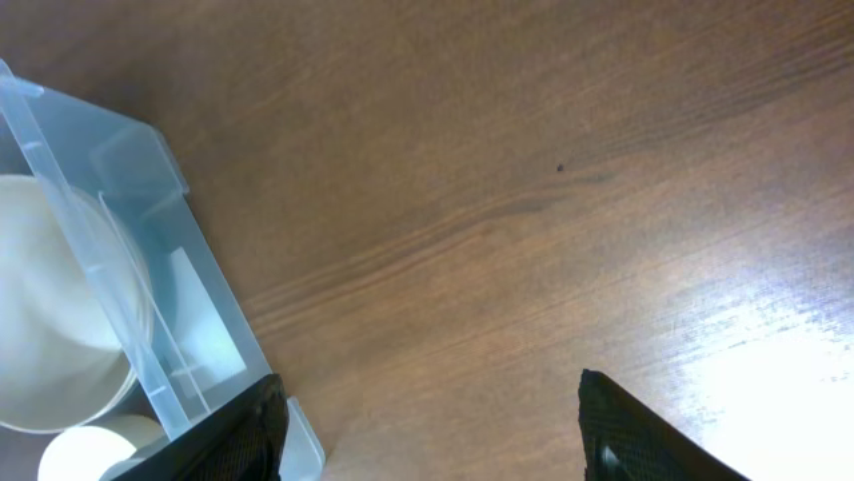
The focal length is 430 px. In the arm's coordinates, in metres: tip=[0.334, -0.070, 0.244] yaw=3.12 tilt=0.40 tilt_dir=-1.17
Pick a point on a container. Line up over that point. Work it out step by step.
Container: at (94, 152)
Where the gripper would land: (479, 263)
Gap right in the image: about -0.264 m
Gap up in the image: about 0.078 m
Image right, in the arm's axes = (cos(yaw), sin(yaw)) = (cos(3.12), sin(3.12)) = (-1.000, 0.022)
Image up, in the arm's axes = (-sin(yaw), cos(yaw)) = (-0.022, -1.000)
Move = gap right * image right + gap up * image up = -0.264 * (-1.000, 0.022) + 0.078 * (-0.022, -1.000) = (0.262, -0.084) m
New position = tip + move = (0.334, -0.070) + (0.262, -0.084) = (0.596, -0.154) m
Distance to move = sqrt(0.262^2 + (-0.084)^2) = 0.275 m
Lined up before the move (within 0.02 m)? 0.275 >= 0.02, so no
